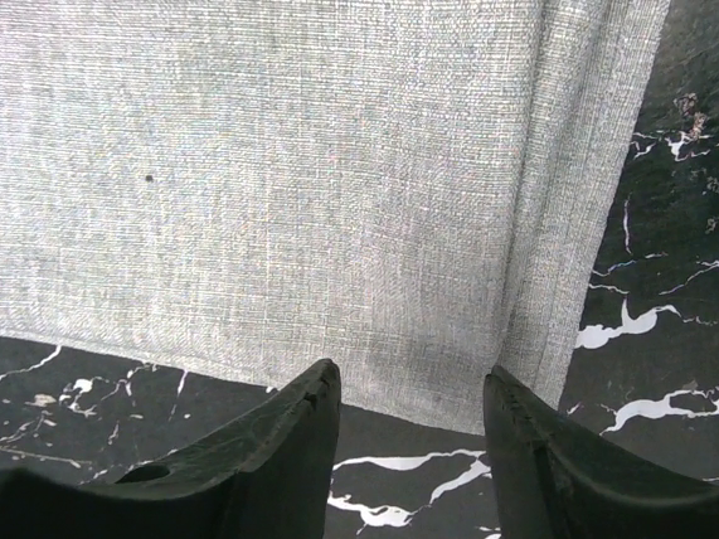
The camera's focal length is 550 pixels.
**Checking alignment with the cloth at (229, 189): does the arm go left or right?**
left

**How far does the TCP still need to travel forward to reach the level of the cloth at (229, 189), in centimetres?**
5.6

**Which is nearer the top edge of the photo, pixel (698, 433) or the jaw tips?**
the jaw tips

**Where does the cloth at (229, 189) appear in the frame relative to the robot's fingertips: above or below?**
above

